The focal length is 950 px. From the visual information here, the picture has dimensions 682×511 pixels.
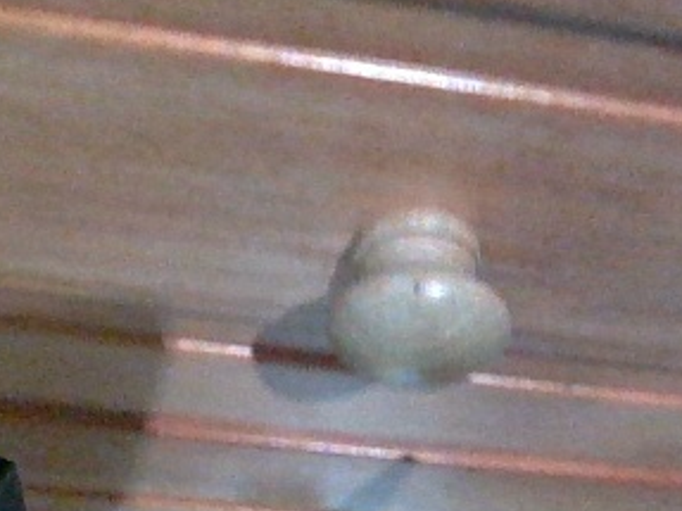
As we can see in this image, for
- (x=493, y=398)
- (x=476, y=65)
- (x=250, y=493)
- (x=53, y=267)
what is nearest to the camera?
(x=476, y=65)

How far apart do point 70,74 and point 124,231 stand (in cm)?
3.0

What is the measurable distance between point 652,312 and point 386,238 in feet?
0.16

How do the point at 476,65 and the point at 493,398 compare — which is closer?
the point at 476,65

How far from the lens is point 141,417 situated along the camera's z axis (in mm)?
184

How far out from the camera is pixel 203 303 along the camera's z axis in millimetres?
148

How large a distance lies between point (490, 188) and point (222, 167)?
0.114ft

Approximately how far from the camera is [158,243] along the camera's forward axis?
135 mm

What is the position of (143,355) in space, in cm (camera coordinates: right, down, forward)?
(-3.4, 1.7, 16.2)

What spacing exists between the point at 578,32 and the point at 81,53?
54mm

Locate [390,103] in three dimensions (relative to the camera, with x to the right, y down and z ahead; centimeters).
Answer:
(0.6, -1.8, 11.2)

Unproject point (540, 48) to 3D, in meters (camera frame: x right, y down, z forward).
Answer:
(0.022, -0.022, 0.105)

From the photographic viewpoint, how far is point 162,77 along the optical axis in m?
0.11

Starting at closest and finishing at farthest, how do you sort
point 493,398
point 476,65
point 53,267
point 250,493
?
point 476,65 < point 53,267 < point 493,398 < point 250,493

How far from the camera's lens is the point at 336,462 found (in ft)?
0.66

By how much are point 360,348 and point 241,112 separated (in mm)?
34

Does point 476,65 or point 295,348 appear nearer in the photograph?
point 476,65

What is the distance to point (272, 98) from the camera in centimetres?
11.1

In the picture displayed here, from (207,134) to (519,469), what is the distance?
11.7cm

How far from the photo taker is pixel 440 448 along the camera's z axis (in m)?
0.19

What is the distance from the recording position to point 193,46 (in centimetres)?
10.5

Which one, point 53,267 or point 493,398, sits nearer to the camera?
point 53,267

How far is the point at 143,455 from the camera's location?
0.655 feet
